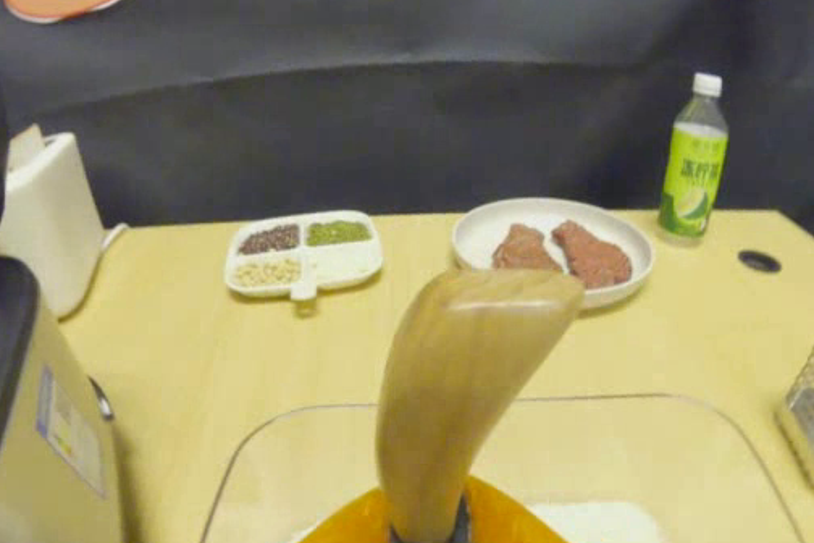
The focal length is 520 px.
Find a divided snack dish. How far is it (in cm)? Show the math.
Pixel: (294, 267)
Edge pixels: (223, 266), (380, 247)
Apparent size = √((380 - 223)² + (266 - 247)²) = 158 px
Physical size ≈ 16.2 cm
Depth = focal length × physical size / apparent size = 520 × 16.2 / 158 = 53.3 cm
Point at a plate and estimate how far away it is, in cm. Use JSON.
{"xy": [538, 210], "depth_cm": 56.9}
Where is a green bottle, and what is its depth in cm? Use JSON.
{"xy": [696, 130], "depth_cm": 47.1}
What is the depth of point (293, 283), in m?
0.462
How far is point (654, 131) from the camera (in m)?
0.688
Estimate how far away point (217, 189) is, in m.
0.677
